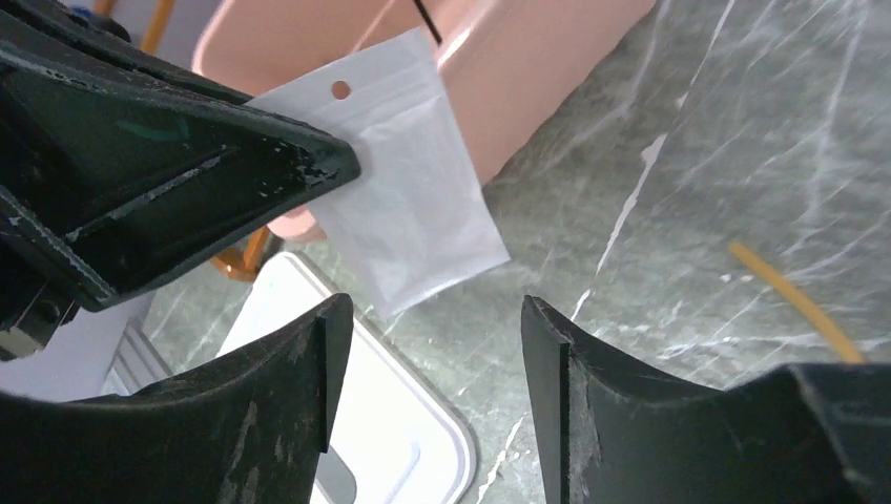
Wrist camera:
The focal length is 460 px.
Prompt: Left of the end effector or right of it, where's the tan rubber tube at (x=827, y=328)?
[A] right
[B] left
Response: A

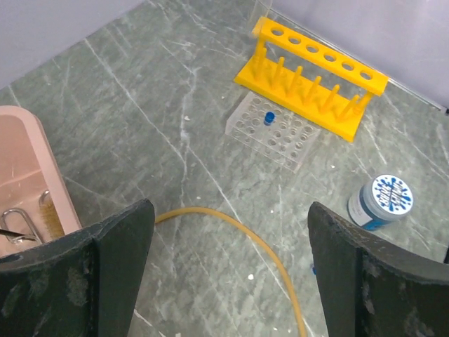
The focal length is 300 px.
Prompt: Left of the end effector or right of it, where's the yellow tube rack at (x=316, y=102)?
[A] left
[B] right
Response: B

